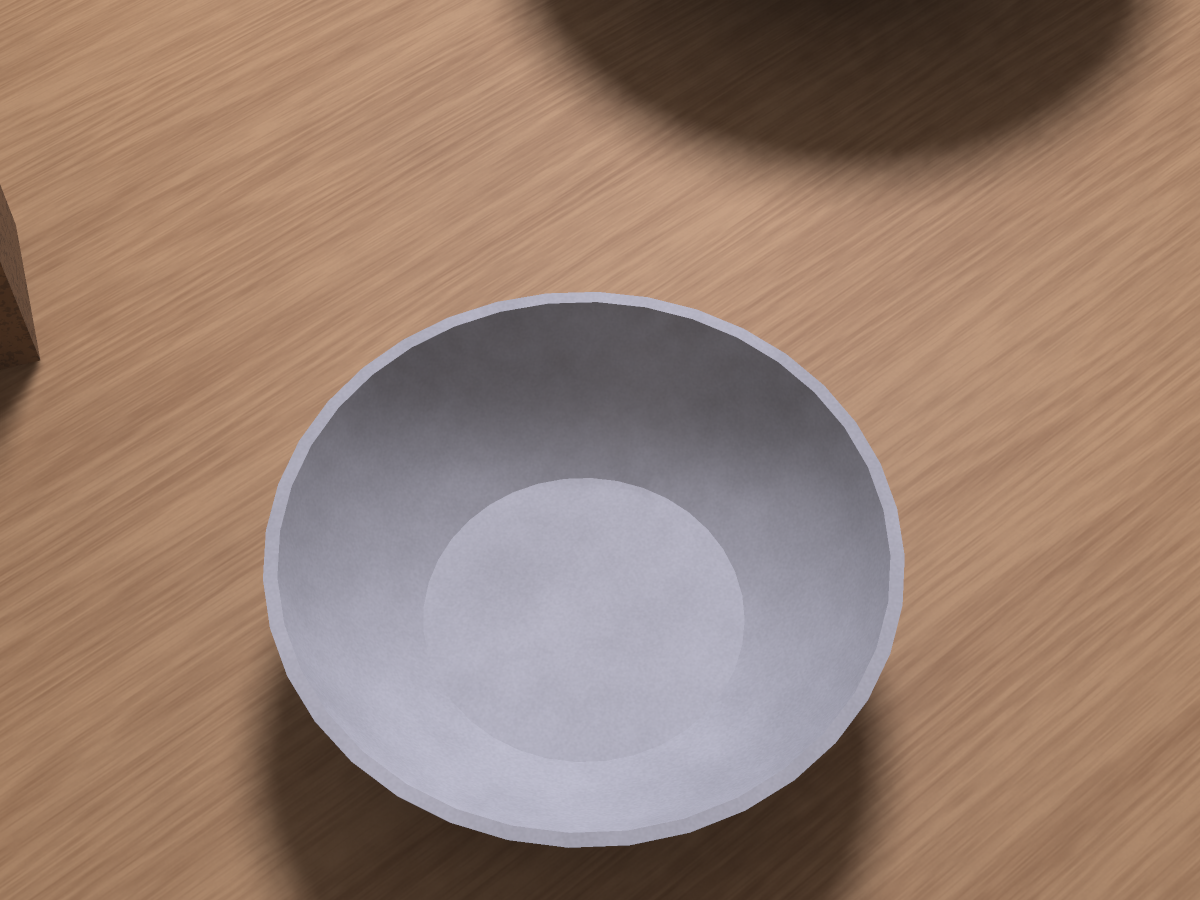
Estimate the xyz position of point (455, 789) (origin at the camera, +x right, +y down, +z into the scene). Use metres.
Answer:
(-0.029, 0.069, 0.376)

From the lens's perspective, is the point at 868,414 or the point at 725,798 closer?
the point at 725,798

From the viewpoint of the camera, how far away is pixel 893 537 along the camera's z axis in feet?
1.289

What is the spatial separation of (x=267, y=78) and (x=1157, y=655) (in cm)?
28.0

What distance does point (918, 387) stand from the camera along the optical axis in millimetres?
457

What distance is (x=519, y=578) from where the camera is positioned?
0.422 meters

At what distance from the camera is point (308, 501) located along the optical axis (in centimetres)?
40.3

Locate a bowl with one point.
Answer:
(583,569)

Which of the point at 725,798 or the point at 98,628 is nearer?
the point at 725,798

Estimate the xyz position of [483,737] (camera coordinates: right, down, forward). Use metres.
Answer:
(-0.025, 0.062, 0.399)

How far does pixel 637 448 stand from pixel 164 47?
0.628ft

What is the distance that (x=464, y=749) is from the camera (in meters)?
0.393

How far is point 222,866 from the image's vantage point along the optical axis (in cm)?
38.8

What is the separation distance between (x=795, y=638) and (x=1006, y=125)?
178 millimetres

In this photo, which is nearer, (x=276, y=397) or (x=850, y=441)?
(x=850, y=441)

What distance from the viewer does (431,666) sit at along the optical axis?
1.342 feet

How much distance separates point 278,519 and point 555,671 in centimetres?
6.9

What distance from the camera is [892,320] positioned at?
18.46 inches
